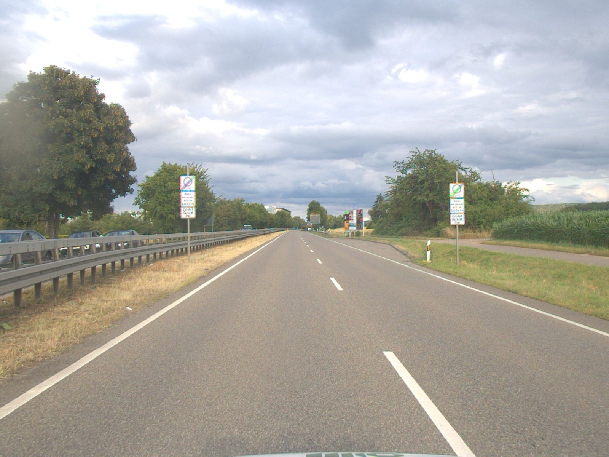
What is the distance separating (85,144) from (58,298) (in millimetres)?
34774

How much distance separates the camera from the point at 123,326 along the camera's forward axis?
970 cm

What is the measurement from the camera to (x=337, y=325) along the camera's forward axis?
32.4 ft

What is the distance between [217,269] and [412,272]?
23.3 ft

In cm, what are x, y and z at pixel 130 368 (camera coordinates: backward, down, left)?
(-678, 145, 190)

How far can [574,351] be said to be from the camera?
7.81 meters

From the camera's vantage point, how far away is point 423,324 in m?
9.95

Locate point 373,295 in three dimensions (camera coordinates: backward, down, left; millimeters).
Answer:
(-14350, 1502, -1607)

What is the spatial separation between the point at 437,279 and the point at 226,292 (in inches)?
280

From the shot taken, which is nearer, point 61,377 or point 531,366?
point 61,377

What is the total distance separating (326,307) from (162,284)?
575 cm

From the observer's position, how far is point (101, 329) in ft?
30.2

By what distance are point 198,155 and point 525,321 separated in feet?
58.7

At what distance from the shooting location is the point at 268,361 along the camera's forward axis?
7064 mm

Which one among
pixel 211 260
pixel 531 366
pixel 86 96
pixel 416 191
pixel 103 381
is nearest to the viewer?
pixel 103 381

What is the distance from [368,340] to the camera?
8.50 meters

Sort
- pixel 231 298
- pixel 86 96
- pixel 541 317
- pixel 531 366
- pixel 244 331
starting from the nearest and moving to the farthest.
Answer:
pixel 531 366 → pixel 244 331 → pixel 541 317 → pixel 231 298 → pixel 86 96

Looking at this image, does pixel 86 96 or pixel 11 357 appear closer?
pixel 11 357

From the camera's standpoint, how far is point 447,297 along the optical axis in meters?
14.0

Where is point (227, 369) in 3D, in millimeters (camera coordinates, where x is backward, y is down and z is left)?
(-6736, 1464, 843)

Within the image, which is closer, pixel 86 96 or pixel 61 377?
pixel 61 377

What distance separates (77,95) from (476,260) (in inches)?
1277

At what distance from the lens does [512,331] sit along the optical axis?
367 inches
